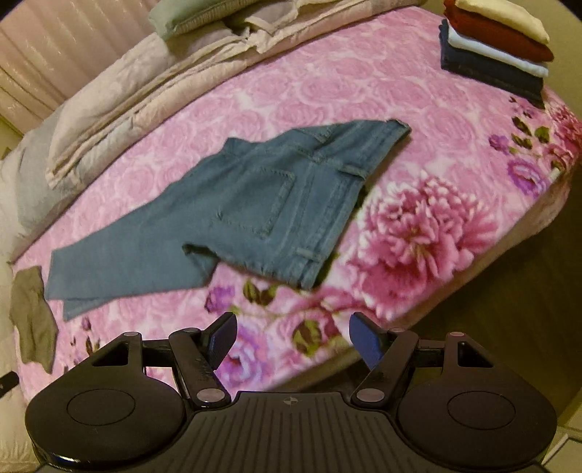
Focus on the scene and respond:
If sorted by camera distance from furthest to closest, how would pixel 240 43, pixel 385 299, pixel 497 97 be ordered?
pixel 240 43 → pixel 497 97 → pixel 385 299

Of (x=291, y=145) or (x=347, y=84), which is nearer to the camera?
(x=291, y=145)

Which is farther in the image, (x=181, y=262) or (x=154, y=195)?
(x=154, y=195)

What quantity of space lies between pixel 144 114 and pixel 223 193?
1.351 ft

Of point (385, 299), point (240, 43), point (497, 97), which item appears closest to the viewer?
point (385, 299)

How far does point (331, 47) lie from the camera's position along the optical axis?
0.612 m

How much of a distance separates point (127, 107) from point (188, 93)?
183mm

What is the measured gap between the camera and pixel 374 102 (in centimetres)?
50.1

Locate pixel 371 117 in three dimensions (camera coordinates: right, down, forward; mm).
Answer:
(164, -277, 486)

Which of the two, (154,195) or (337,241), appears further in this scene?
(154,195)

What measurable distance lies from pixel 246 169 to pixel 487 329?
35.76 inches

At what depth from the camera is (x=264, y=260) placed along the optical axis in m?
0.392

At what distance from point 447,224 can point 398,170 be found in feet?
0.411

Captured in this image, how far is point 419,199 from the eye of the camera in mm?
406

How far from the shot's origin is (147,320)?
452mm

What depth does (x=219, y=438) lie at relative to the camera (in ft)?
0.145

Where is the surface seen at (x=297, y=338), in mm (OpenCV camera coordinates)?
(10, 120, 381)

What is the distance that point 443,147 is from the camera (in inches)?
16.78

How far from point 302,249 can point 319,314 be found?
0.314 ft

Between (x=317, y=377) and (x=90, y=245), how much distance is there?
629 mm

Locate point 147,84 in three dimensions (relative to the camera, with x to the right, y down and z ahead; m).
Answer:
(-0.393, -0.464, 0.567)

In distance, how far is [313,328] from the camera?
14.95 inches

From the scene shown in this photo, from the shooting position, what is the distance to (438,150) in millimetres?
426
